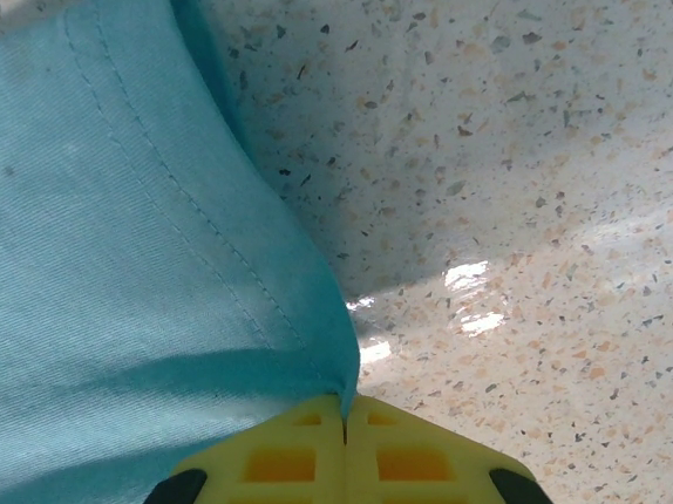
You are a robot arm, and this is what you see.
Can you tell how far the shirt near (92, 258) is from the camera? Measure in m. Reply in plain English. The camera is 0.094 meters from the shirt near (92, 258).
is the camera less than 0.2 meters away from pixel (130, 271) yes
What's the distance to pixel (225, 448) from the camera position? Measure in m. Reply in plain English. About 0.069 meters.
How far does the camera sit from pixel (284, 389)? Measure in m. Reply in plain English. Around 0.104 meters.
